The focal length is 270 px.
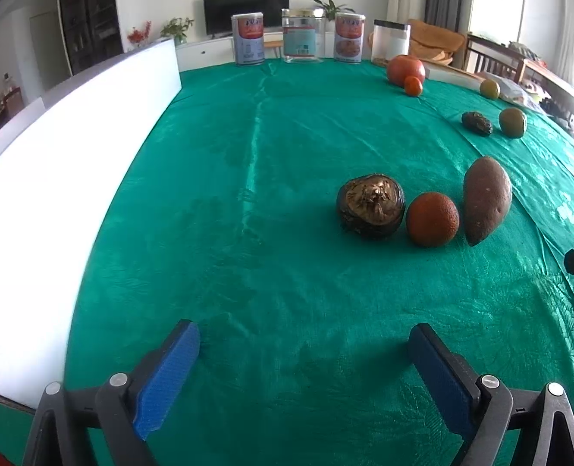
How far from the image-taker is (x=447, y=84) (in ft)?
1.454

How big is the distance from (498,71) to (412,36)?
838 millimetres

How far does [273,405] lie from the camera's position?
0.092 metres

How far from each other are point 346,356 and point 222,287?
7.0cm

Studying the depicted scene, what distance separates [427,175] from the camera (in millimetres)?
193

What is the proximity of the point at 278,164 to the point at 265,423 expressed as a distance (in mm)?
175

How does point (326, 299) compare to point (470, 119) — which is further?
point (470, 119)

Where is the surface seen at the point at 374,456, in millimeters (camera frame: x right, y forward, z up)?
(34, 73, -88)

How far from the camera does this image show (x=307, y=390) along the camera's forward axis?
0.314 feet

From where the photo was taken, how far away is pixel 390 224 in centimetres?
13.7

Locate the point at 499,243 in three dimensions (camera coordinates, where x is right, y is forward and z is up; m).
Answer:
(0.148, 0.143, -0.005)

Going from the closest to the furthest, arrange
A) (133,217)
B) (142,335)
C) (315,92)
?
(142,335) → (133,217) → (315,92)

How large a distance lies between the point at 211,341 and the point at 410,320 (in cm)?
9.5

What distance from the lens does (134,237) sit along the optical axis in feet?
0.521

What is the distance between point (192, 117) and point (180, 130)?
0.117ft

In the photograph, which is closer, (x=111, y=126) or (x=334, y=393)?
(x=334, y=393)

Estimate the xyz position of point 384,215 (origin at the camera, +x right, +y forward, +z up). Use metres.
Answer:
(0.052, 0.135, 0.010)

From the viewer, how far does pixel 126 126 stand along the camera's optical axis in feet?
0.692

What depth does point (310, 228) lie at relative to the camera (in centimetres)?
15.7

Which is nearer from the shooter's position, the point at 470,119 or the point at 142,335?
the point at 142,335

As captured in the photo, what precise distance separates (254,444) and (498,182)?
0.660 ft

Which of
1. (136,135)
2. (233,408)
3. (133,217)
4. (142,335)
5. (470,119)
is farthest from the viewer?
(470,119)

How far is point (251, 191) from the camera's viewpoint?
18.2cm
